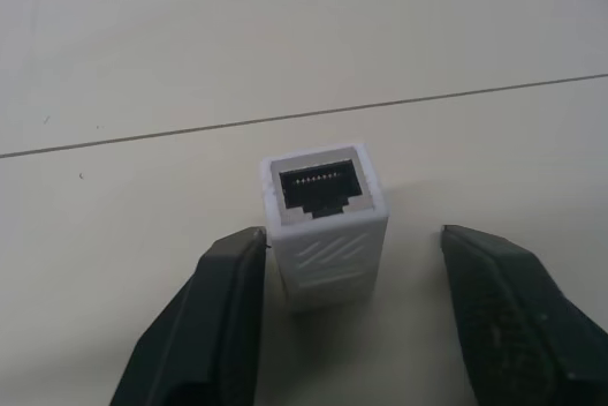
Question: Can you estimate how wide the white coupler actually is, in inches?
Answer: 0.8

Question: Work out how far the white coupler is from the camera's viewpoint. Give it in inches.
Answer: 3.2

